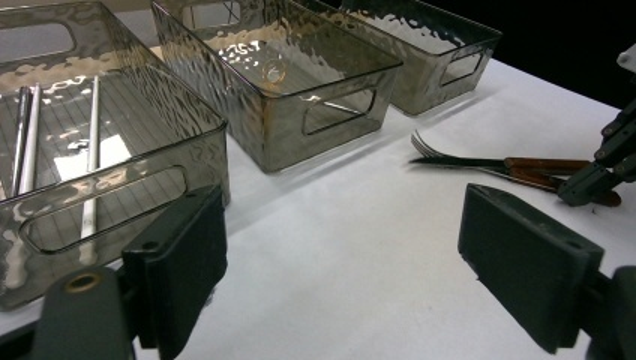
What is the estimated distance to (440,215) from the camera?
10.89 inches

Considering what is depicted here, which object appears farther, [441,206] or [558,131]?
[558,131]

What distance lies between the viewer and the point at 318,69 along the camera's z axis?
411 mm

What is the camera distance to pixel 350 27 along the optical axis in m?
0.40

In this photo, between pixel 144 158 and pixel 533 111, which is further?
pixel 533 111

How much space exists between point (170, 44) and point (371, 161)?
26.3 cm

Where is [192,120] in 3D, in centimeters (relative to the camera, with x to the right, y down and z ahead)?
(-9.8, -4.7, 25.5)

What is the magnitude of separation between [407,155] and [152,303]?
0.979 feet

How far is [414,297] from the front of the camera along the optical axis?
219mm

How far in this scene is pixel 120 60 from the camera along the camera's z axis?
36.1cm

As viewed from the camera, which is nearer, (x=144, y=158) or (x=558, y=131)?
(x=144, y=158)

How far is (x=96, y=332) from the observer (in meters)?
0.05

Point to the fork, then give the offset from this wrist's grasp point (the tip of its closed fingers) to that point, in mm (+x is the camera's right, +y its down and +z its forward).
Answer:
(425, 147), offset (103, -42, 227)

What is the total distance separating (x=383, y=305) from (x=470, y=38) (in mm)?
393

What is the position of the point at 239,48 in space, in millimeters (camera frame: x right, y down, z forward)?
(-112, -188, 463)

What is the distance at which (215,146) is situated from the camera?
21.0 cm

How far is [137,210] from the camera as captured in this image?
0.24 meters

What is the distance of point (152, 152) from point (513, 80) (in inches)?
20.67
